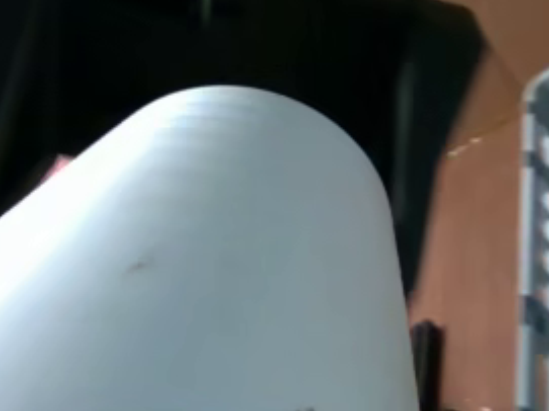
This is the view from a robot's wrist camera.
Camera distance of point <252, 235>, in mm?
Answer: Approx. 90 mm.
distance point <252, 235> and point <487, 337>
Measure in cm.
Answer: Approx. 56.3 cm.
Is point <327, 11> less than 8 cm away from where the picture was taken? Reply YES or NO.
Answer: NO.
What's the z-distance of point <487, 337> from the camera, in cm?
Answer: Approx. 60.0 cm.
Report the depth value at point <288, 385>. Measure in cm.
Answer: Approx. 7.1 cm.
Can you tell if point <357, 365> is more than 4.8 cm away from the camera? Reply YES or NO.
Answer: YES.
